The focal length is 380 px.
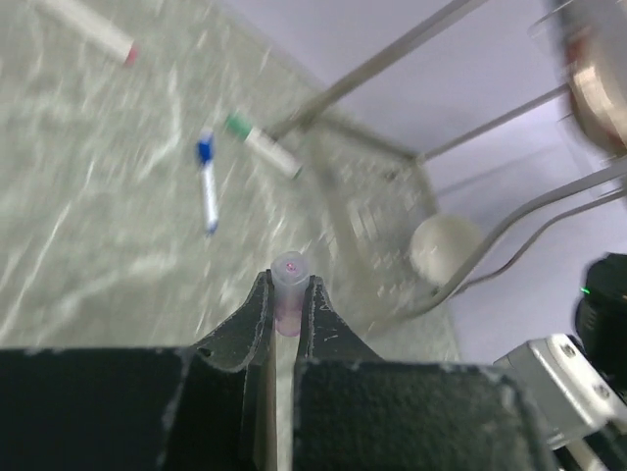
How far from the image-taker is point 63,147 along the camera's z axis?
291 millimetres

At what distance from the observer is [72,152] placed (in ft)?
0.969

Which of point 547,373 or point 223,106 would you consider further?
point 223,106

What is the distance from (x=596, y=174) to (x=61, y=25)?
18.13 inches

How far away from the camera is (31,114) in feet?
0.924

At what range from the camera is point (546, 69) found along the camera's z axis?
724 millimetres

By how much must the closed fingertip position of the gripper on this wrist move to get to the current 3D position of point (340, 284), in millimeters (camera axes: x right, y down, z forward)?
(44, 44, 366)

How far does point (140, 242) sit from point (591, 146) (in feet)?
1.381

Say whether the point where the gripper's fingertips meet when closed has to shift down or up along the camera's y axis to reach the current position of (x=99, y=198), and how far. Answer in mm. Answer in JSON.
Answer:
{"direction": "up", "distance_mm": 48}

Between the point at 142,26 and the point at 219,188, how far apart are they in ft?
0.630

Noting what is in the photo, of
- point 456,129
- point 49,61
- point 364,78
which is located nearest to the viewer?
point 49,61

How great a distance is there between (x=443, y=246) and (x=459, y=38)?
0.359 metres

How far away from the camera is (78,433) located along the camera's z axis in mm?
31

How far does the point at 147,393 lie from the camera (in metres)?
0.033

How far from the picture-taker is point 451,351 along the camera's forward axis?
723mm

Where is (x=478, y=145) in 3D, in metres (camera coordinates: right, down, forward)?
(0.377, -0.209, 0.864)

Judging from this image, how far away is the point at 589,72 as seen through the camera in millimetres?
336

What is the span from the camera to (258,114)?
513 mm

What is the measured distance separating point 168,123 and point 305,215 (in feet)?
0.671

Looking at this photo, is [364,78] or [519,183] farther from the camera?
[519,183]

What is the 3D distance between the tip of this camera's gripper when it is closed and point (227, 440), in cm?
10.1

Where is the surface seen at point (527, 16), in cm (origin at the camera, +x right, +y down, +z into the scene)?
(35.4, -36.4, 62.4)

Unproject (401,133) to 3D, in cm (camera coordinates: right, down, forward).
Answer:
(19.9, -23.2, 85.7)

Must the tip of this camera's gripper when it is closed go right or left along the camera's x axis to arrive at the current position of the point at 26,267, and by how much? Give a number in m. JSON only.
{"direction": "left", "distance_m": 0.178}

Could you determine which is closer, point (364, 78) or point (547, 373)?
point (547, 373)

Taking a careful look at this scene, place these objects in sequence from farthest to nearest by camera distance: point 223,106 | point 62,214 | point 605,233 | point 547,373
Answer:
point 605,233, point 223,106, point 62,214, point 547,373

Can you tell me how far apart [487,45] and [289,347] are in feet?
2.492
